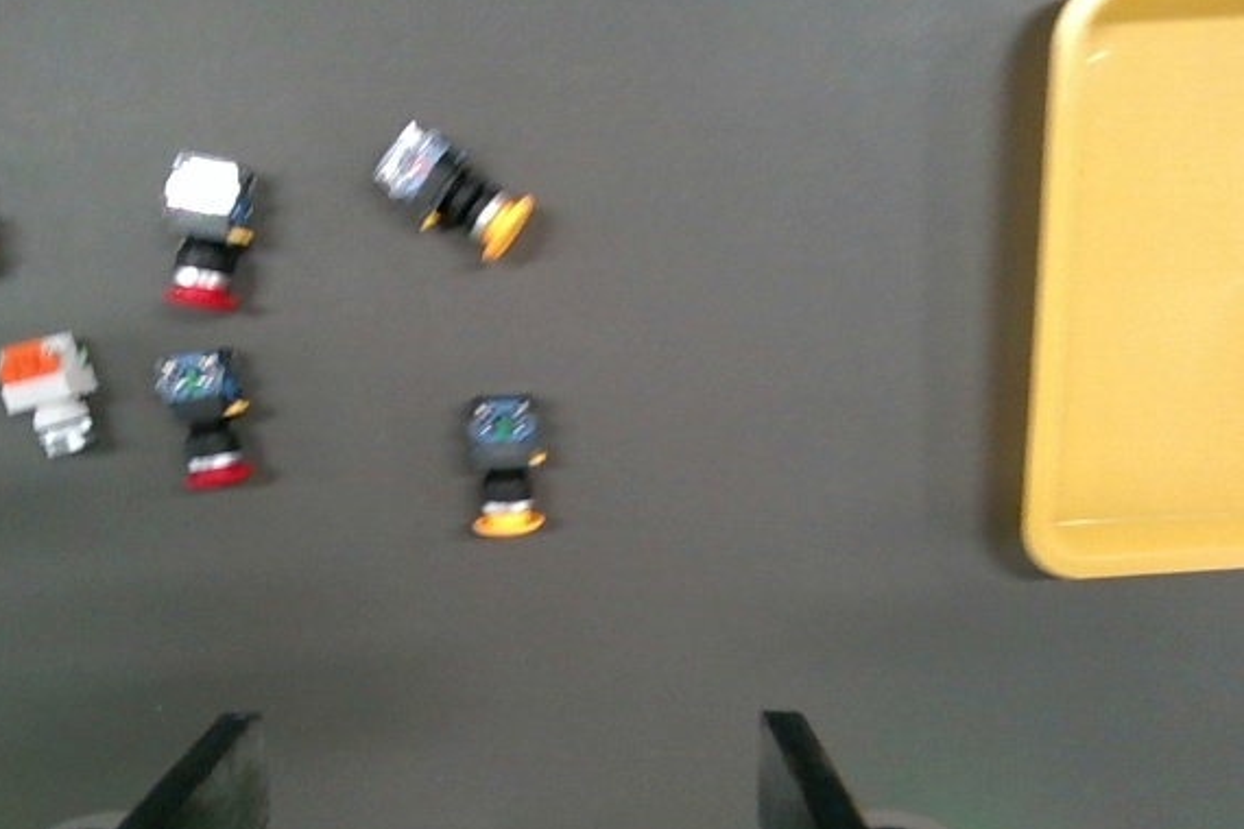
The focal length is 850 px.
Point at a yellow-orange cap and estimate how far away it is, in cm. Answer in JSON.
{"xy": [498, 234], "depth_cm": 44.4}
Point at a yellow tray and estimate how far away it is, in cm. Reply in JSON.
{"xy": [1135, 443], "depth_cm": 50.3}
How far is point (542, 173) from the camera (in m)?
0.471
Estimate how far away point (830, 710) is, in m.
0.540
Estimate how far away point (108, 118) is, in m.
0.462
